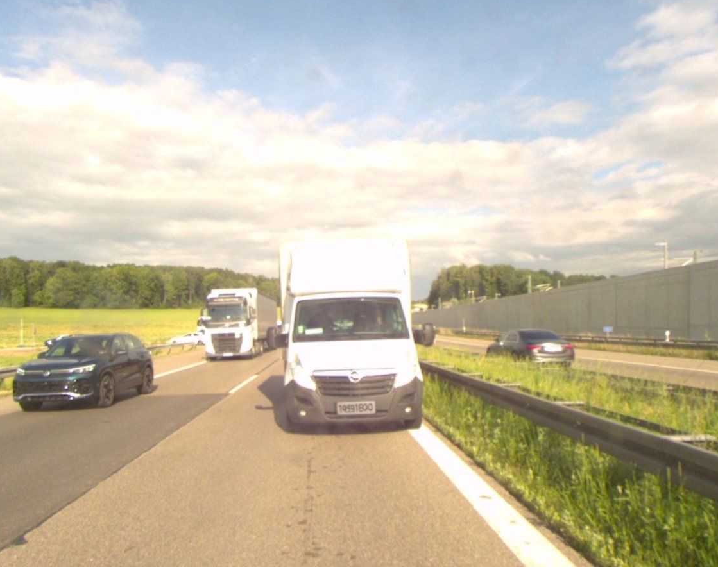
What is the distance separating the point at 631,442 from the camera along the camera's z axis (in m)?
5.19

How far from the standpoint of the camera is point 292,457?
741 centimetres

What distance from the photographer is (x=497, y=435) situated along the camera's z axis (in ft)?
23.9

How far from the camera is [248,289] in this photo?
3234cm

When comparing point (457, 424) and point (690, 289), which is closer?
point (457, 424)

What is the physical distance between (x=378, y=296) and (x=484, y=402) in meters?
2.41

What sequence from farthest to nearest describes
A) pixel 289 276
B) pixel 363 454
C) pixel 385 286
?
1. pixel 289 276
2. pixel 385 286
3. pixel 363 454

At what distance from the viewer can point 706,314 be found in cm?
3970

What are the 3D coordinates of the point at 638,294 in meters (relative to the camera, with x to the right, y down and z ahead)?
(22.14, 1.04, 47.99)

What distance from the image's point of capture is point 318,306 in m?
9.53

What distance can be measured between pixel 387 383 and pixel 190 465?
9.51 feet

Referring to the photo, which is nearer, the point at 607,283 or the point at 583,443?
the point at 583,443

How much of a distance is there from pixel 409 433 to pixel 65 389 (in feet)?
23.3

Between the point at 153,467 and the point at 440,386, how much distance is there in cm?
569

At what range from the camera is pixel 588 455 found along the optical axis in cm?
492

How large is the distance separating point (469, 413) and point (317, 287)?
3017 mm

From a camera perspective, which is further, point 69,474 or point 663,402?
point 663,402

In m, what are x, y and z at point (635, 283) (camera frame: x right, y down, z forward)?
(22.17, 0.18, 48.62)

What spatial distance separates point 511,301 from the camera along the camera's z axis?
80.0 metres

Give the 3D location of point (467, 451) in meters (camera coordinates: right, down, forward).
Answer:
(1.33, 2.11, 7.19)

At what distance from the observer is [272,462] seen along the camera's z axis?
719 centimetres

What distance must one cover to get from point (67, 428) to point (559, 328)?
5988cm

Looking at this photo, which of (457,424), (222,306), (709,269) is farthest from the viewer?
(709,269)
